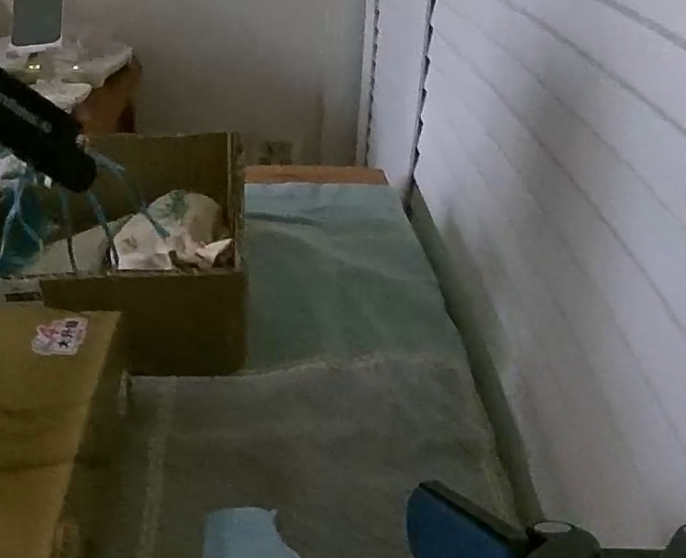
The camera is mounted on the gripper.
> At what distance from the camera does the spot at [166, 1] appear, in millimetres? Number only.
913
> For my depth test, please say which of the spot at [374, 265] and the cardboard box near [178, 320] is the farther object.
spot at [374, 265]
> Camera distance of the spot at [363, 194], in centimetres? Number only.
49.0
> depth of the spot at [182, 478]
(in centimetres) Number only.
27.1
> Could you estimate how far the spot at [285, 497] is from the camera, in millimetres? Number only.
266
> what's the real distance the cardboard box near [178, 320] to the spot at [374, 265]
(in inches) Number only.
5.8
